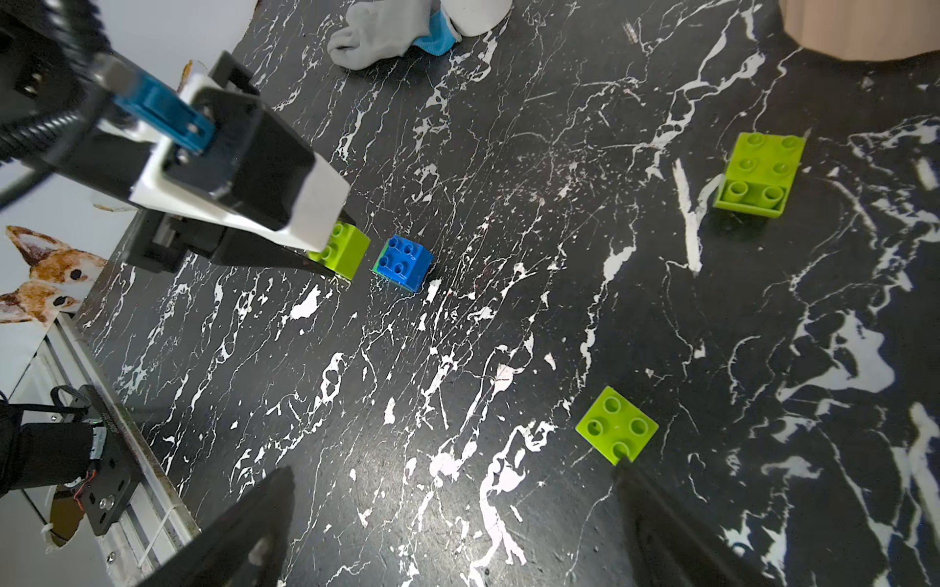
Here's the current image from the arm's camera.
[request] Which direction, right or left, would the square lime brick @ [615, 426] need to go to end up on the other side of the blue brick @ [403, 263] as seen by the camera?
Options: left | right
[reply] left
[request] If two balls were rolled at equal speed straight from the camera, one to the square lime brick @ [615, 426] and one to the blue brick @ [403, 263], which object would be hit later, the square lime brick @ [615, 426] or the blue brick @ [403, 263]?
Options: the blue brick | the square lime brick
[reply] the blue brick
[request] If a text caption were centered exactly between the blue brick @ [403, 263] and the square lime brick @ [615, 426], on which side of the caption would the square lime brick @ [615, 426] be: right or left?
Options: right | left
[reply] right
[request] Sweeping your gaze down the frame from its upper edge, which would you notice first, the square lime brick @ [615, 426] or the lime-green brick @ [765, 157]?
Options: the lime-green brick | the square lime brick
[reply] the lime-green brick
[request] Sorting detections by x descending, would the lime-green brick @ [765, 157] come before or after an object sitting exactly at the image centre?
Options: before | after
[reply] before
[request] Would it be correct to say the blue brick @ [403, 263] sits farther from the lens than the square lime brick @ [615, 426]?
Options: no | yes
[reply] yes
